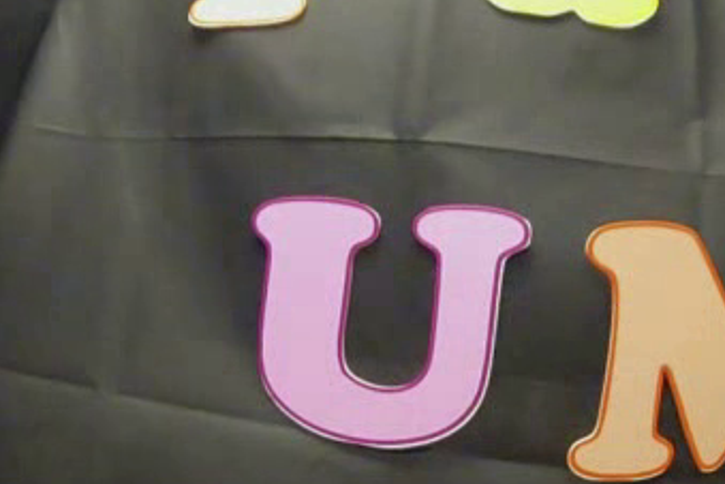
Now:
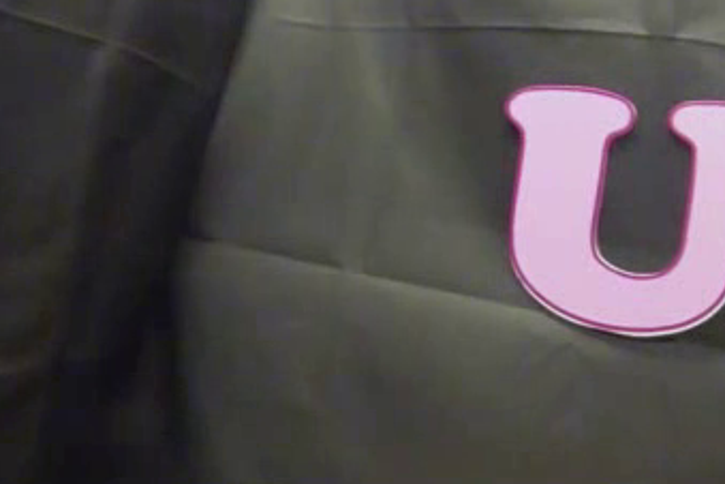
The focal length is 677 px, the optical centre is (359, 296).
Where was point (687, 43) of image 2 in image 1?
[434, 146]
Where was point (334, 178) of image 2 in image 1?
[85, 293]
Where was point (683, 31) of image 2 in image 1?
[431, 133]
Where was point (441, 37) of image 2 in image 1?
[195, 147]
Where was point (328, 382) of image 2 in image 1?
out of view
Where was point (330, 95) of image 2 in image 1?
[84, 206]
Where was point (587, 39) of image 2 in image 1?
[334, 146]
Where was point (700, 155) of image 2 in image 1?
[444, 262]
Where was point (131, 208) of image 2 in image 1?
out of view
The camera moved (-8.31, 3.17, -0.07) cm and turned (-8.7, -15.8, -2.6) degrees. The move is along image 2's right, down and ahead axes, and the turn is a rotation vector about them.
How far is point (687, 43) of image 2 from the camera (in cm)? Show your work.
In image 1: (434, 146)
Lens distortion: too large to triangulate
Depth ~ 68.6 cm
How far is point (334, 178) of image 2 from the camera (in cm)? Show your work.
In image 1: (85, 293)
Lens distortion: too large to triangulate
Depth ~ 90.5 cm
